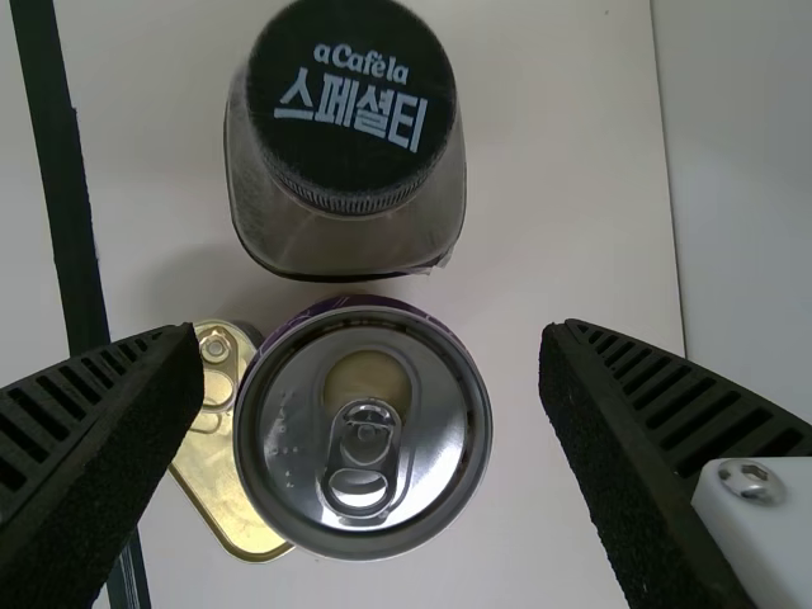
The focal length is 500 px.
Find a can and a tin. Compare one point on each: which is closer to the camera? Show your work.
Can: pixel (362, 432), depth ~ 10.5 cm
Tin: pixel (227, 494), depth ~ 20.3 cm
Compare the depths: 10.5 < 20.3
Answer: can
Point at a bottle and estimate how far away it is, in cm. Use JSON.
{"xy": [349, 141], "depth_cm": 9.0}
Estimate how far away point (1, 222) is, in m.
0.232
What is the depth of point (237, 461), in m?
0.103
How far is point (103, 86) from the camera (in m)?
0.236
